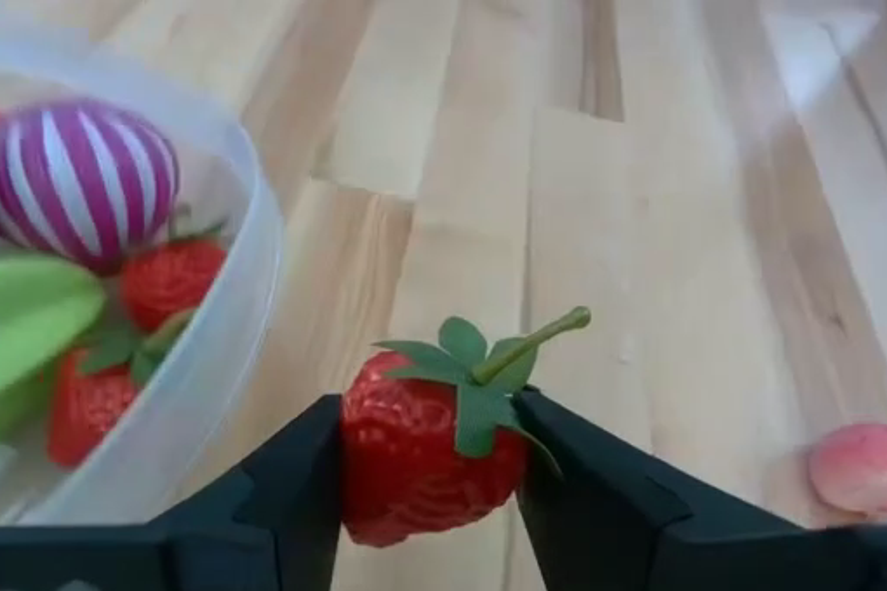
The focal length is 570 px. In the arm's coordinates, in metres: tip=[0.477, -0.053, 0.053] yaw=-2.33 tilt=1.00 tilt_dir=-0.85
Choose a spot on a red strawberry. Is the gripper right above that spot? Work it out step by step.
Red strawberry: pixel (432, 456)
Spot straight below the gripper: (424, 416)
Offset right in the picture ≈ -0.003 m
Offset up in the picture ≈ -0.015 m
Picture right, in the arm's axes = (cos(yaw), sin(yaw)) = (cos(-2.33), sin(-2.33)) = (-0.688, -0.725)
Picture up, in the arm's axes = (-sin(yaw), cos(yaw)) = (0.725, -0.688)
Move = offset right · picture right + offset up · picture up = -0.003 · (-0.688, -0.725) + (-0.015) · (0.725, -0.688) = (-0.009, 0.012) m
Target = tip + move = (0.477, -0.053) + (-0.009, 0.012) = (0.468, -0.041) m
Distance to move = √((-0.009)² + 0.012²) = 0.015 m
Lined up (within 0.02 m)? 0.015 < 0.02, so yes
